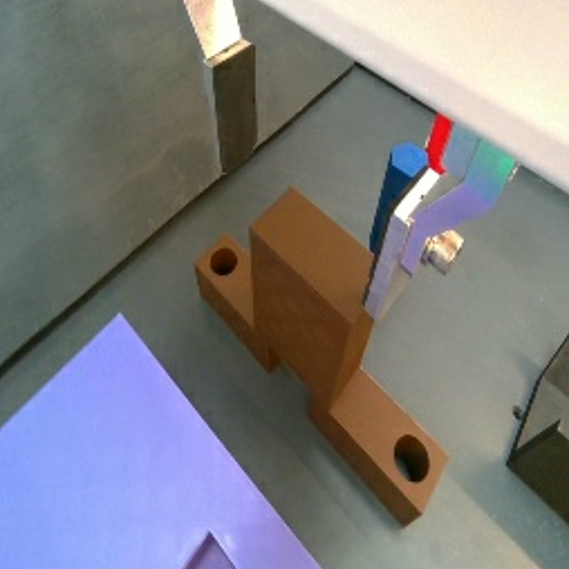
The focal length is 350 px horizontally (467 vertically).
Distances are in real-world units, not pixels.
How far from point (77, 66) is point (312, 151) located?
0.206 metres

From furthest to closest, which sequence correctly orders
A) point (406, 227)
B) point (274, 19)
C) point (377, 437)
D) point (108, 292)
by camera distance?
1. point (274, 19)
2. point (108, 292)
3. point (377, 437)
4. point (406, 227)

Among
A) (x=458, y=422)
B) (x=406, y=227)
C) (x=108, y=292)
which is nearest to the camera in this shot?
(x=406, y=227)

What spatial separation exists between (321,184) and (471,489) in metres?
0.216

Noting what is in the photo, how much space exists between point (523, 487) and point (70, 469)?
9.83 inches

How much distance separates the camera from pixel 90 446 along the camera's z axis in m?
0.160

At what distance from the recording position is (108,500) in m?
0.150

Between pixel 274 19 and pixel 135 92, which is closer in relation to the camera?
pixel 135 92

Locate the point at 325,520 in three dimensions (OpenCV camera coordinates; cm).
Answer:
(2.4, 10.1, 19.9)

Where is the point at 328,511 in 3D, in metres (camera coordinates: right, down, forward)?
(0.025, 0.099, 0.202)

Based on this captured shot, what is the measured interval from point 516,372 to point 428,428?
0.252 ft

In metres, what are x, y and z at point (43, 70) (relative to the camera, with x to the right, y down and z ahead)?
(-0.165, -0.110, 0.235)

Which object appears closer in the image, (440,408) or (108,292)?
(440,408)

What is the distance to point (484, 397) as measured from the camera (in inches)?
9.38

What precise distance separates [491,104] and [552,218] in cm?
33.3

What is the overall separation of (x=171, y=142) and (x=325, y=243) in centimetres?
18.6

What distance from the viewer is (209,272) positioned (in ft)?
0.787

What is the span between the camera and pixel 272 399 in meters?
0.231

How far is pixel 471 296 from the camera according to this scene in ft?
0.909

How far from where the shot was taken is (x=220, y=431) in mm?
220

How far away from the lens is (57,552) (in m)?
0.140

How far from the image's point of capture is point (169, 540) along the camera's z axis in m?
0.144

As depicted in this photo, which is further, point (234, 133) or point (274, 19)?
point (274, 19)
